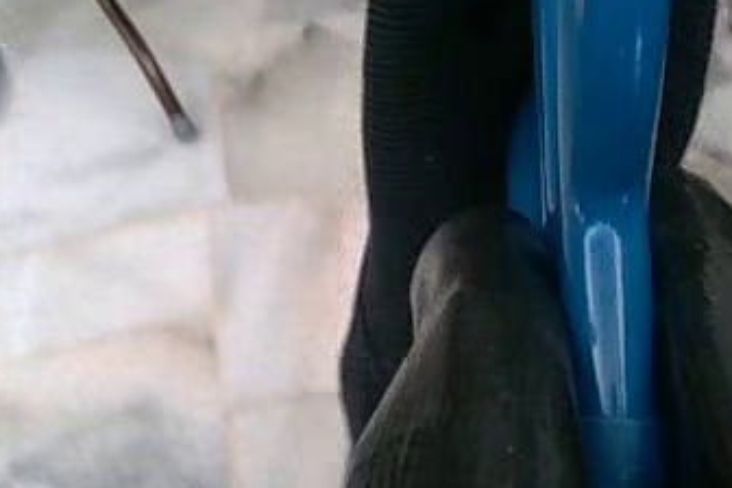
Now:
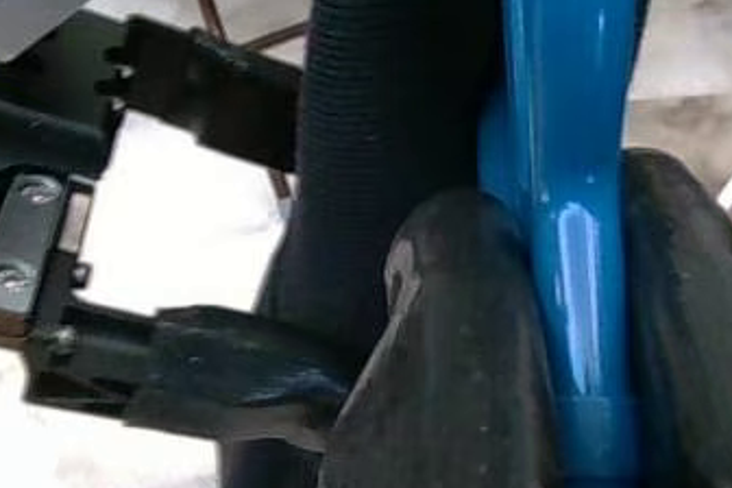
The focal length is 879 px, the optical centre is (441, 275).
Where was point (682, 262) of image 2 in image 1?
on the gripper
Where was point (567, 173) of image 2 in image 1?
moved
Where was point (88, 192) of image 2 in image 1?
moved
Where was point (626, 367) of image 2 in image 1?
on the gripper
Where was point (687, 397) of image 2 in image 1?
on the gripper
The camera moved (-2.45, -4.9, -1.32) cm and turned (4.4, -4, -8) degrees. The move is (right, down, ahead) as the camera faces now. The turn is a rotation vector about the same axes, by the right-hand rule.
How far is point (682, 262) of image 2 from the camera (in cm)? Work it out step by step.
Match in image 1: it moves with the camera, so can't triangulate
Depth by eye ≈ 7.3 cm
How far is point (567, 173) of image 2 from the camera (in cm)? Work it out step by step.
Match in image 1: it moved, so can't triangulate
Depth by eye ≈ 7.2 cm
